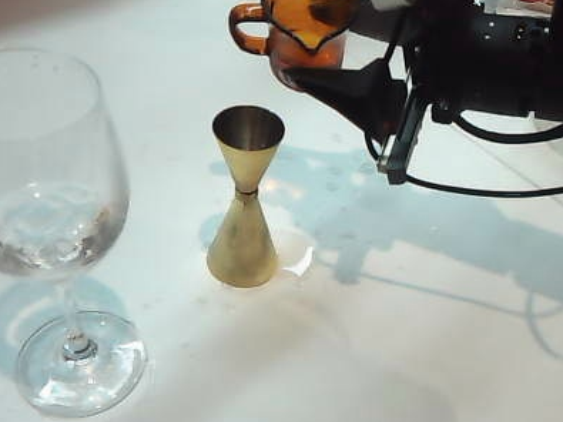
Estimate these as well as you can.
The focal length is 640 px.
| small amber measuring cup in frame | yes |
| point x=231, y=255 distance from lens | 451 mm |
